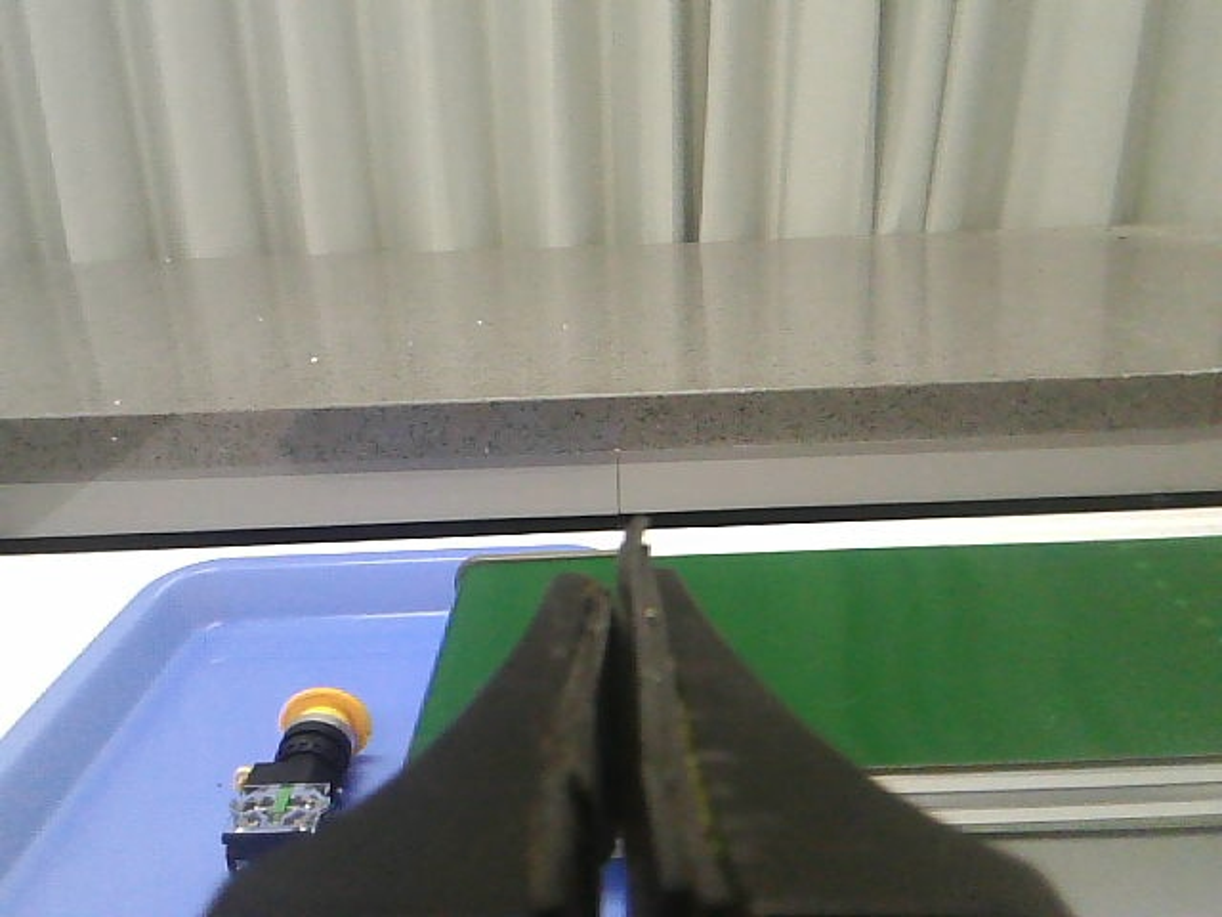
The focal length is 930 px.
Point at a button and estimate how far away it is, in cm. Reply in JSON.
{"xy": [296, 774], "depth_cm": 36.6}
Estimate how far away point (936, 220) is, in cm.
120.0
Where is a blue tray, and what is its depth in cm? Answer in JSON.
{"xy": [115, 669], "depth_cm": 45.6}
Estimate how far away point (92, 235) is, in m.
1.175
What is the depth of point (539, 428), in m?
0.604
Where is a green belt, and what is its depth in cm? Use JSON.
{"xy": [917, 652], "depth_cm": 36.2}
